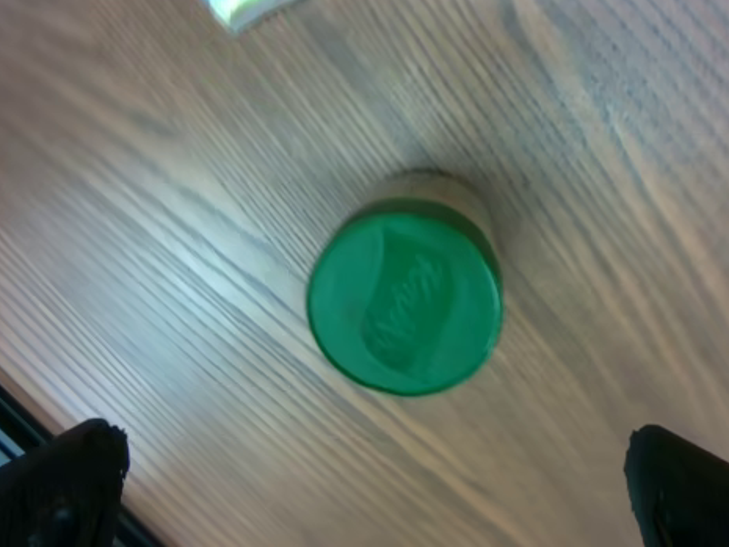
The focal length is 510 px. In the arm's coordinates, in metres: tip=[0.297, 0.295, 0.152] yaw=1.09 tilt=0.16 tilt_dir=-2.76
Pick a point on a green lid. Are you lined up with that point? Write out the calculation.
Green lid: pixel (406, 281)
Where the gripper would land: (413, 299)
Offset right in the image ≈ -0.003 m
Offset up in the image ≈ 0.006 m
Image right, in the arm's axes = (cos(yaw), sin(yaw)) = (cos(1.09), sin(1.09)) = (0.462, 0.887)
Image up, in the arm's axes = (-sin(yaw), cos(yaw)) = (-0.887, 0.462)
Move = offset right × image right + offset up × image up = -0.003 × (0.462, 0.887) + 0.006 × (-0.887, 0.462) = (-0.007, 0.000) m
Target = tip + move = (0.297, 0.295) + (-0.007, 0.000) = (0.290, 0.295) m
Length of the move = √((-0.007)² + 0.000²) = 0.007 m
Lined up (within 0.02 m)? 0.007 < 0.02, so yes
